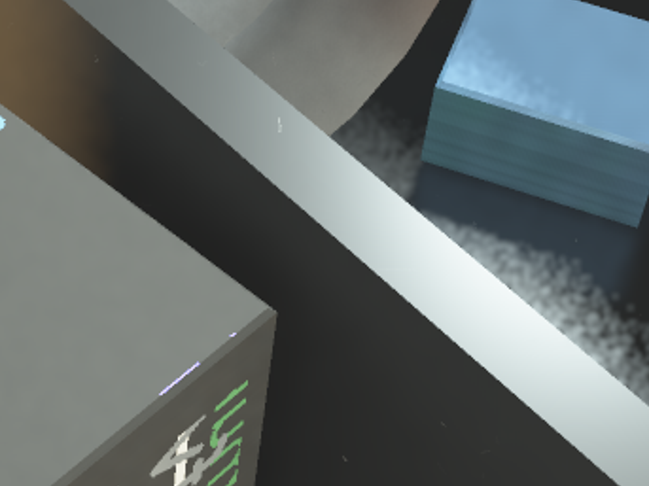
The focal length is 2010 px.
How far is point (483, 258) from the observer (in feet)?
1.680

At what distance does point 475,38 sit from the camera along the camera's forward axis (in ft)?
1.709

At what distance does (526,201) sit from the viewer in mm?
526

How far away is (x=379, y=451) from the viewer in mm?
239

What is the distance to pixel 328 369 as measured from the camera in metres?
0.239

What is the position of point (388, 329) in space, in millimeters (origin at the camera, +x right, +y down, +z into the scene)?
(7, 10, 224)

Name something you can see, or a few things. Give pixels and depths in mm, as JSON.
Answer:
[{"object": "block", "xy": [557, 99], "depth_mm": 509}]

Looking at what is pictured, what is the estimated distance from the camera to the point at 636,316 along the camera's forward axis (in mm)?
504

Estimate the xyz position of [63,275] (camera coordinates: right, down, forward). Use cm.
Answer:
(-2.9, 0.4, 22.3)

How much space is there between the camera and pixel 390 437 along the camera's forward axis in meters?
0.236

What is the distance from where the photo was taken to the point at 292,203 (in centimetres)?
22.7
